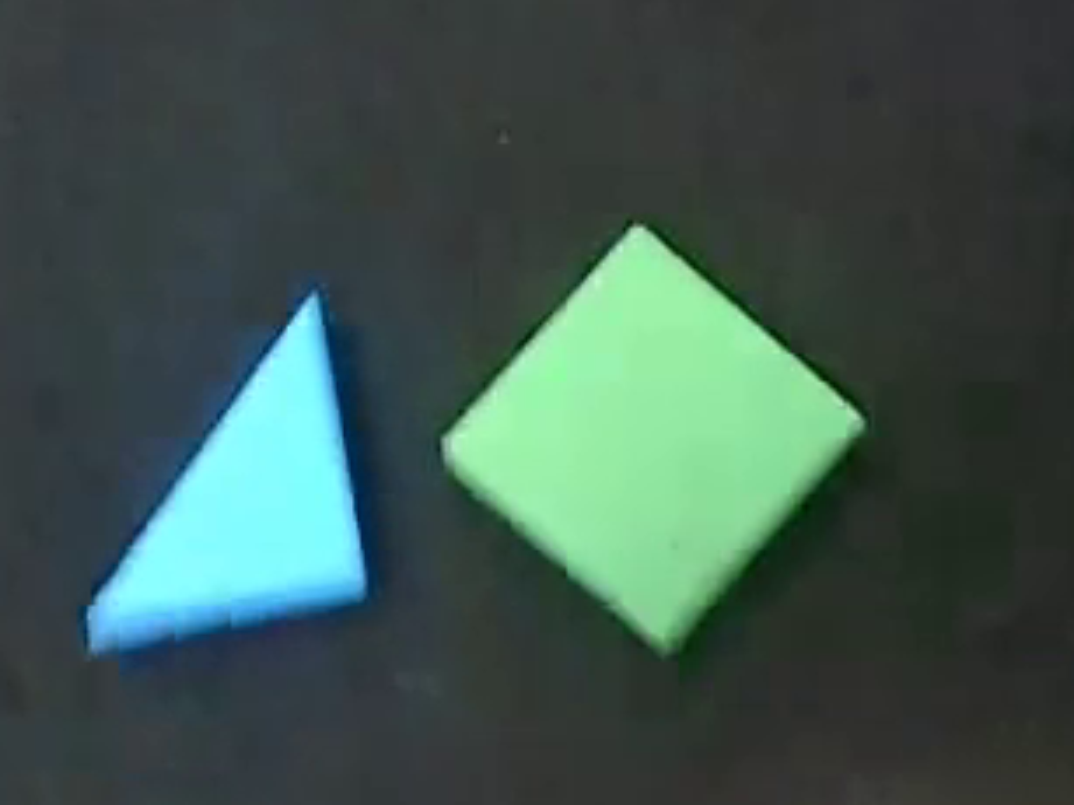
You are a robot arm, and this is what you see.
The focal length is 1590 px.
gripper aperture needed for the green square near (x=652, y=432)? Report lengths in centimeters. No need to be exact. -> 3 cm
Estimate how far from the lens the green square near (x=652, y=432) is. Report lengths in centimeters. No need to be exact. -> 18 cm
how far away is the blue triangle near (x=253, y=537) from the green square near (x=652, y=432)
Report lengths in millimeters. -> 47 mm
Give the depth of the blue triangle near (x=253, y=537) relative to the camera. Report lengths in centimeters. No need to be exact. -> 18 cm
